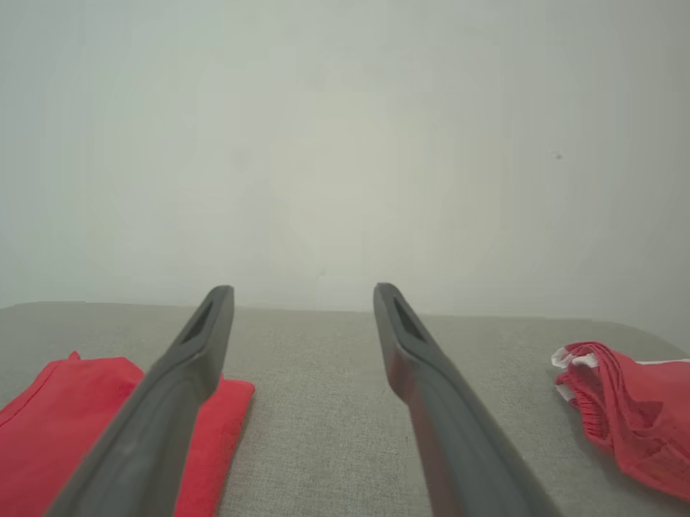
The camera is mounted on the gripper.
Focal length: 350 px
The camera sees the surface at (77, 369) at a depth of 29.5 centimetres.
From the lens, the surface at (198, 380) is about 7.9 centimetres away.
Measured from the camera, the surface at (366, 453) is 25.9 centimetres away.
Along the camera's viewing axis, the surface at (335, 290) is 66.0 centimetres out.
